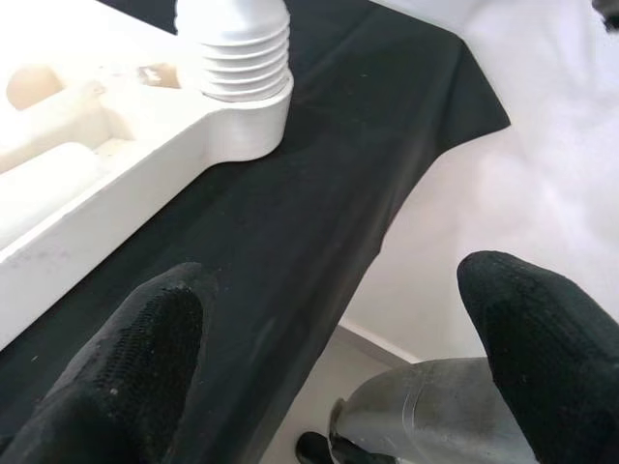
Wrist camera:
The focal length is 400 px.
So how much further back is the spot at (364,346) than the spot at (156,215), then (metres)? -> 0.669 m
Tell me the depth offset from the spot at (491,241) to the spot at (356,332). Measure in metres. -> 0.292 m
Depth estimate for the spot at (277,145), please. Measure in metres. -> 0.257 m
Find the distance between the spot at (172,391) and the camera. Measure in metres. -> 0.073 m
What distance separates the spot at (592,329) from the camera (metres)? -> 0.066 m
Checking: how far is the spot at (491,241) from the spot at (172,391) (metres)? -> 0.598 m
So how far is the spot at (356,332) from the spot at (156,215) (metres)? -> 0.730 m
